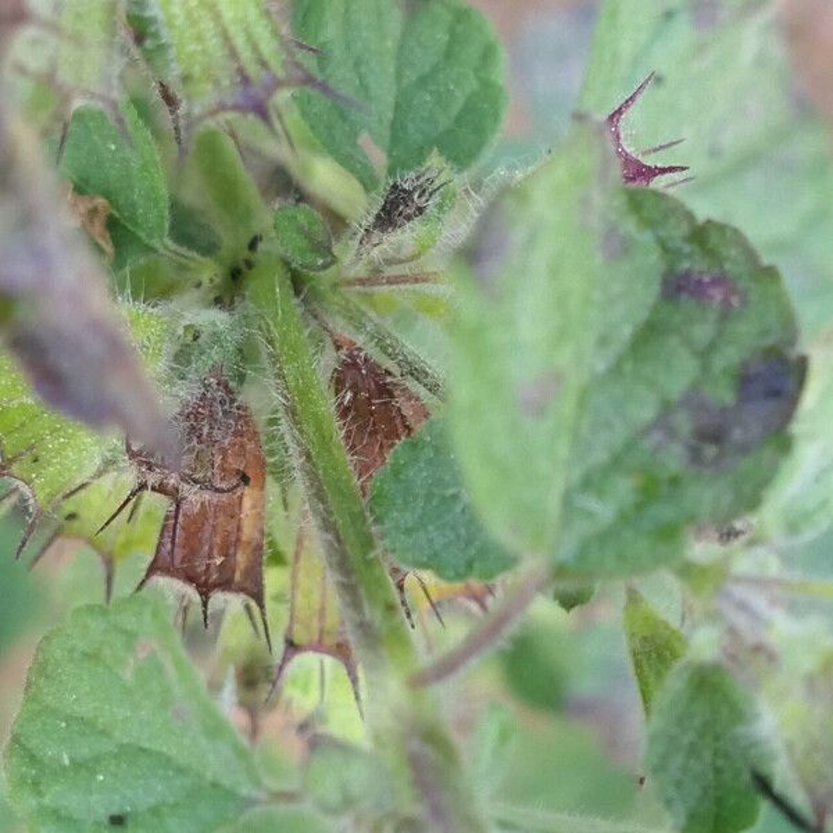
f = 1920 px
Relative to the camera, the plant branch located at x=361, y=569 sits at a depth of 3 inches.
The camera depth at the green stem located at x=378, y=336 is 4 inches.
Looking at the brown seed pod located at x=210, y=500 and the hairy stem located at x=486, y=630, the camera sits closer to the hairy stem.
The image puts the small green leaflet located at x=617, y=371 at a depth of 3 inches.
Ranking the spot at pixel x=603, y=393 and the spot at pixel x=222, y=183 by depth, the farther comes out as the spot at pixel x=222, y=183.
The distance between the lens and the spot at pixel x=403, y=96 is 4 inches.
The range from the camera to the spot at pixel x=561, y=222 is 3 inches.
As the crow flies, the spot at pixel x=561, y=222 to the green stem located at x=378, y=336 is 1 inch.
